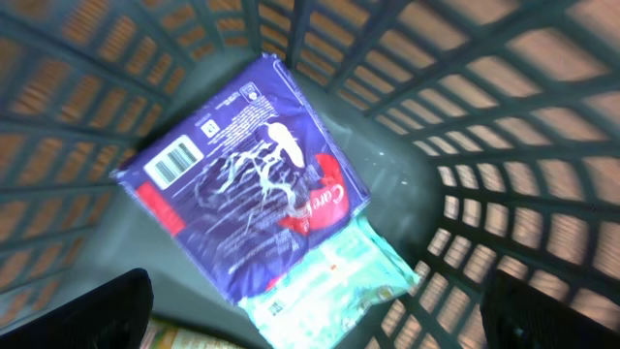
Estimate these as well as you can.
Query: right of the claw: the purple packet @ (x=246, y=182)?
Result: no
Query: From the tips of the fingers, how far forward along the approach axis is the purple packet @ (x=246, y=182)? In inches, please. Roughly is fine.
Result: 4 inches
